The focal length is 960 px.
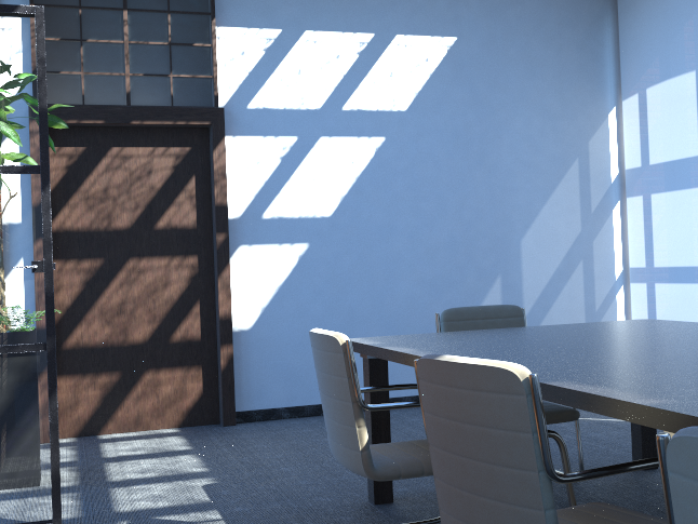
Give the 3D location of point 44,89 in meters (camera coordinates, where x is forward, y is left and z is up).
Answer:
(4.58, 1.42, 0.81)

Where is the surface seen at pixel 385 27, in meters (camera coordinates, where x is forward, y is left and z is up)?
(7.86, -0.30, 1.93)

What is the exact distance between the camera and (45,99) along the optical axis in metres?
4.58

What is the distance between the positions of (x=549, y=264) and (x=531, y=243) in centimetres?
25

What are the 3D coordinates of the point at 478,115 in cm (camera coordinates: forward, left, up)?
(808, -110, 125)

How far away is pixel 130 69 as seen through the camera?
7.24m

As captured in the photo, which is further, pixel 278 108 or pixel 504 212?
pixel 504 212

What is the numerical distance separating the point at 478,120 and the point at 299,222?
5.86 ft

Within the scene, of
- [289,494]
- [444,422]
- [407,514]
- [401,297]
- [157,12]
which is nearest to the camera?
[444,422]

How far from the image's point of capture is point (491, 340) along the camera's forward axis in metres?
4.35

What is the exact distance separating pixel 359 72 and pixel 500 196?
159 cm

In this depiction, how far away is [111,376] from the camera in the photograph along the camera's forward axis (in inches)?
286

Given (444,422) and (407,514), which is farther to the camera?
(407,514)

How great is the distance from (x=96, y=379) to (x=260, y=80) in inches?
103

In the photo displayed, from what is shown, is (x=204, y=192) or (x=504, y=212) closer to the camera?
(x=204, y=192)

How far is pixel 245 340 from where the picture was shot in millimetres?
7499

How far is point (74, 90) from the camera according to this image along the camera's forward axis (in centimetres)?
713

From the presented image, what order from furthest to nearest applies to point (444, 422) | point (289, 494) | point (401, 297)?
point (401, 297) > point (289, 494) > point (444, 422)

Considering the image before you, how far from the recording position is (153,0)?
730cm

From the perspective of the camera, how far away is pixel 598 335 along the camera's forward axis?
438cm

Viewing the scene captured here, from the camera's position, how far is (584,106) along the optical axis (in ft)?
27.5

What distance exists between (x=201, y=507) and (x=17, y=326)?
4.15ft

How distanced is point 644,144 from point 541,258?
1313 mm
